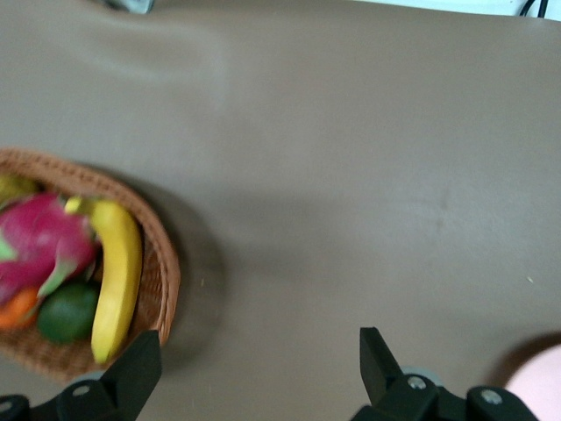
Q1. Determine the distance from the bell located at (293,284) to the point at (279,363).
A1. The camera can't see the bell from here.

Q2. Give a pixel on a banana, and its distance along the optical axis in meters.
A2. (117,277), 0.385 metres

